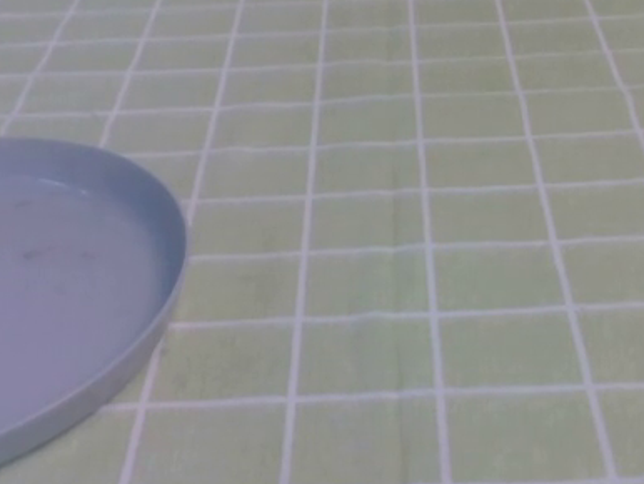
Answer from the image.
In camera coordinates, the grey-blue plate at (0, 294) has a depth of 39.6 cm.
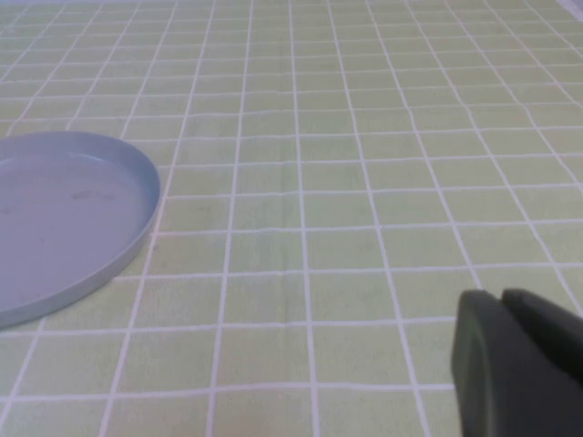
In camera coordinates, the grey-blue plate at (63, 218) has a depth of 38.2 cm.
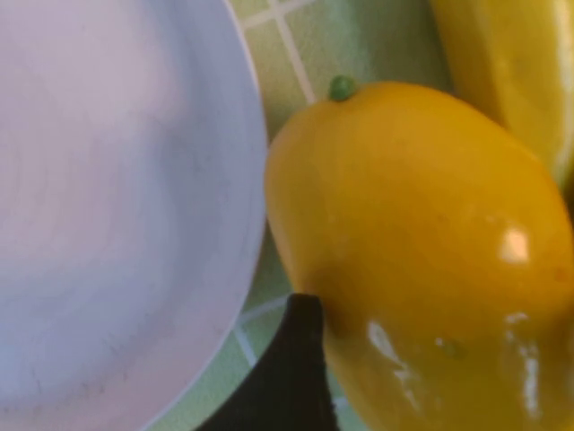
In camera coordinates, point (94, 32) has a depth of 14.8 cm.
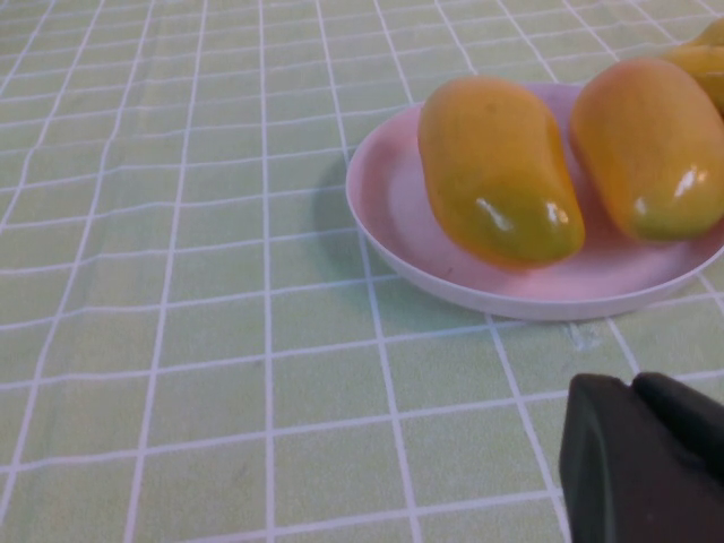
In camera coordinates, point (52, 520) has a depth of 24.5 cm.
